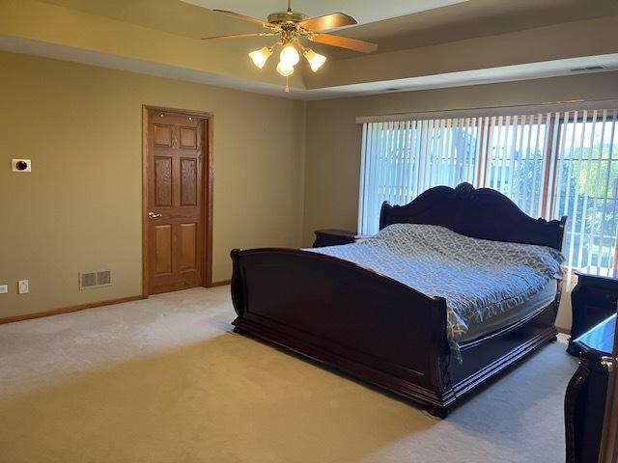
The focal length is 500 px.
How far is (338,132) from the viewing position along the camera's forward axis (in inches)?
250

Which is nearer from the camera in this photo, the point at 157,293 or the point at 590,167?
the point at 590,167

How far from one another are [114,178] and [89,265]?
2.95 ft

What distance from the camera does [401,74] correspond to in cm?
491

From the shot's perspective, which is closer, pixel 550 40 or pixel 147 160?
pixel 550 40

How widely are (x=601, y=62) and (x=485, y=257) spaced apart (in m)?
1.79

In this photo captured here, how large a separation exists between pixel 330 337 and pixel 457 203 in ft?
7.05

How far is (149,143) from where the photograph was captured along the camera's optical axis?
5.30 m

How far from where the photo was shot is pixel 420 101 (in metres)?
5.49

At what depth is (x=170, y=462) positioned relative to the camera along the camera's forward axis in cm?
248

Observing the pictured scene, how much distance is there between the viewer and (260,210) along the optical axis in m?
6.43

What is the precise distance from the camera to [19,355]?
3.72 metres

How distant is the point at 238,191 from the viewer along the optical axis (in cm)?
616

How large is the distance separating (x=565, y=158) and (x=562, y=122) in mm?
325

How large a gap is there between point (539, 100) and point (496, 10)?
1103mm

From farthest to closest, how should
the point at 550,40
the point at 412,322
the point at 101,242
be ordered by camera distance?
the point at 101,242 > the point at 550,40 > the point at 412,322

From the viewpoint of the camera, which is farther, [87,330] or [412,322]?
[87,330]

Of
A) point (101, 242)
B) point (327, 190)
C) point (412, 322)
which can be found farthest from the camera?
point (327, 190)

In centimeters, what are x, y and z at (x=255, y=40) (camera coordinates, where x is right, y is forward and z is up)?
(-53, 497, 190)

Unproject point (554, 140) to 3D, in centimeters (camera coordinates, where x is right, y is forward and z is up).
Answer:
(223, 455, 83)

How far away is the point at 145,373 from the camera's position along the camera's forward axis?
3.50 m

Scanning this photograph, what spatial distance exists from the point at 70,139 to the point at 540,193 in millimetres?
4424

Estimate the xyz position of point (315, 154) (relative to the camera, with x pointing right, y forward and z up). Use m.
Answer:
(0.08, 6.70, 1.03)
